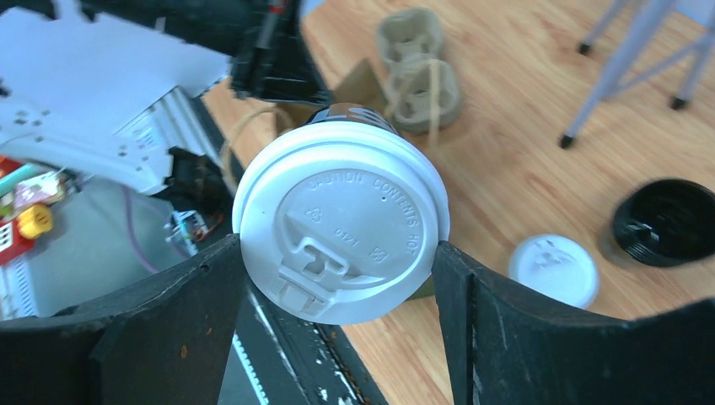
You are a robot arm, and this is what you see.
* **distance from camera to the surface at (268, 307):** 58 cm.
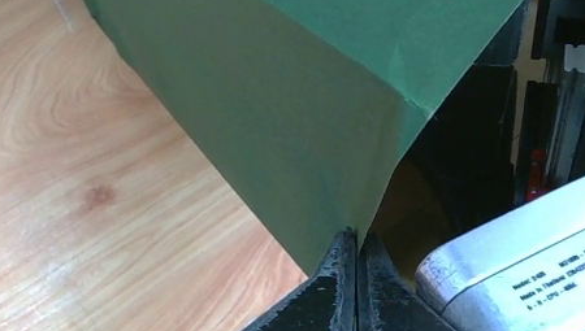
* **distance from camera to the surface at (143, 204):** 34 cm.
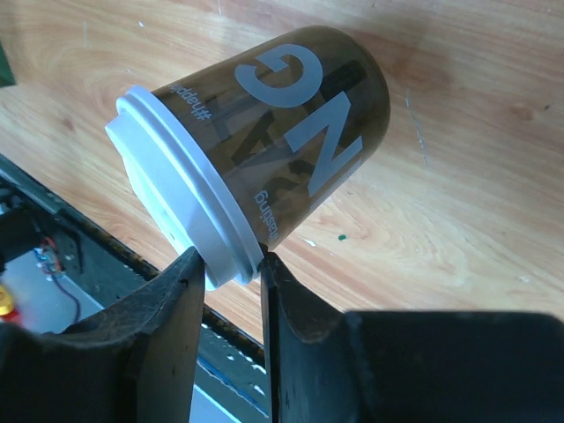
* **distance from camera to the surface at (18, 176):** 50 cm.
